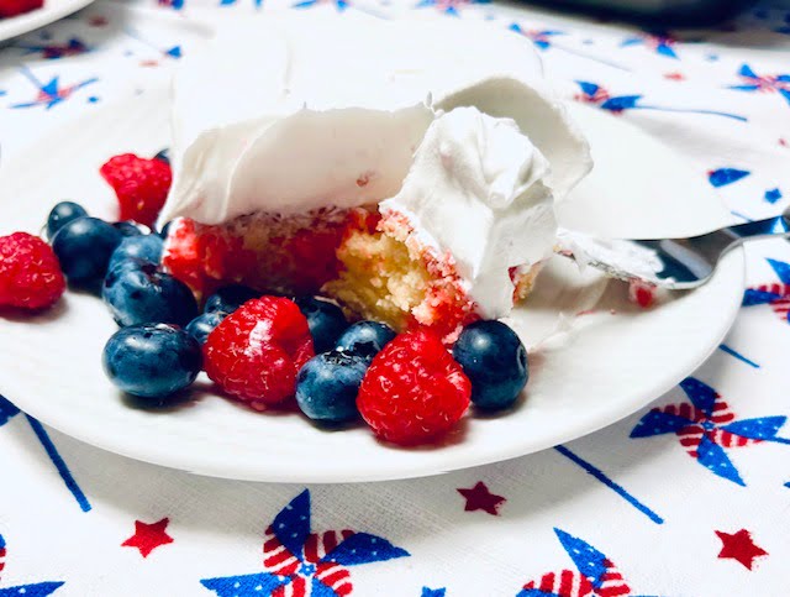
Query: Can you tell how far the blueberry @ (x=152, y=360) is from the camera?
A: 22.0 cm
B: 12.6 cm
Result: A
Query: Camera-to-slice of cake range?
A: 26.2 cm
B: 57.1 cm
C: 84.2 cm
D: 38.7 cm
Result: A
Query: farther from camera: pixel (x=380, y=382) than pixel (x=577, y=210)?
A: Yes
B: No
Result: B
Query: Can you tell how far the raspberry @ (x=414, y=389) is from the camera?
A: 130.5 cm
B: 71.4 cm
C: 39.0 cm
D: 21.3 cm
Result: D
